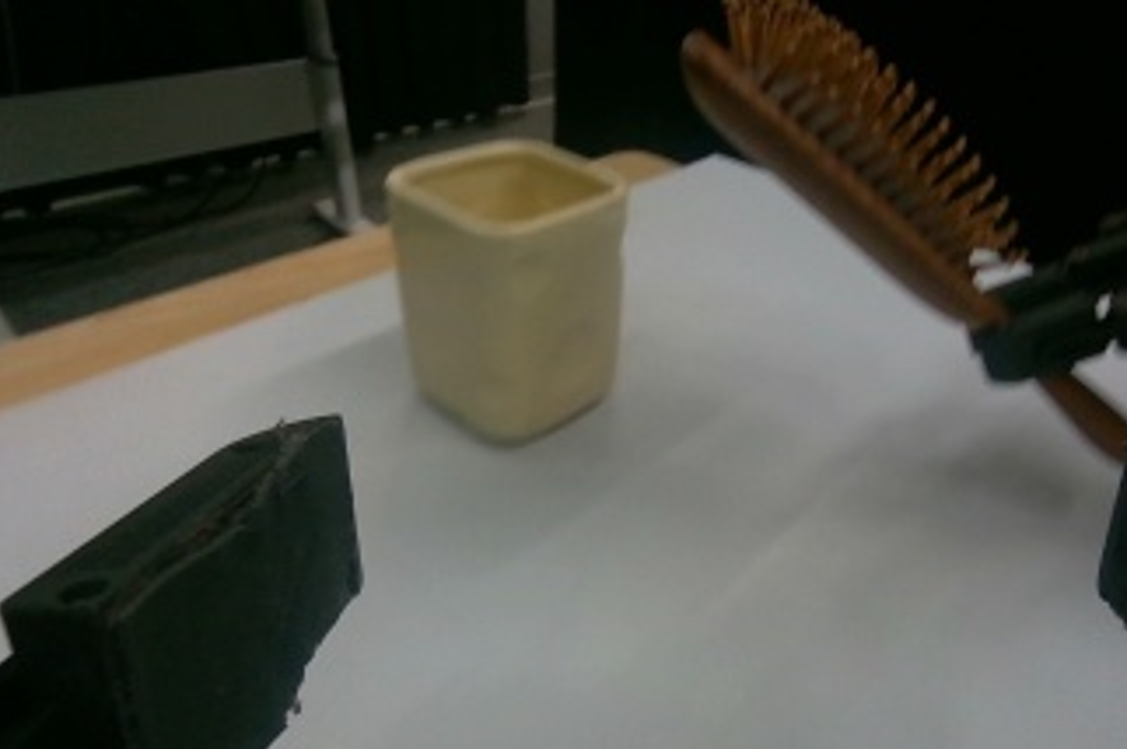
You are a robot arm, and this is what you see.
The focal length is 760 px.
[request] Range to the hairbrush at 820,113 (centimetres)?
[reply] 22.8cm.
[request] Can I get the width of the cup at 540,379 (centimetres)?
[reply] 9.7cm.
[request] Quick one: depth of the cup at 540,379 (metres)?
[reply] 0.334m.
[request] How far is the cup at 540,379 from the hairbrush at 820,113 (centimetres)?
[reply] 16.4cm.
